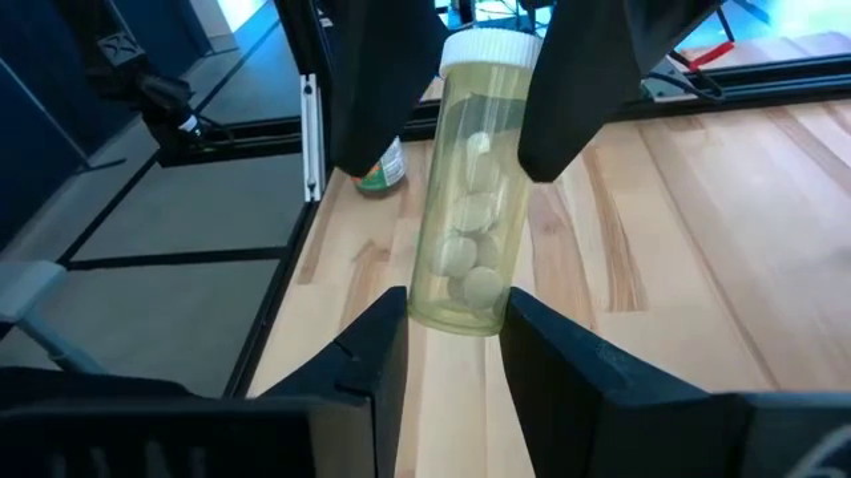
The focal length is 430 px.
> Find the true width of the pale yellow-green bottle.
0.022 m
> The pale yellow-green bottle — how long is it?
0.063 m
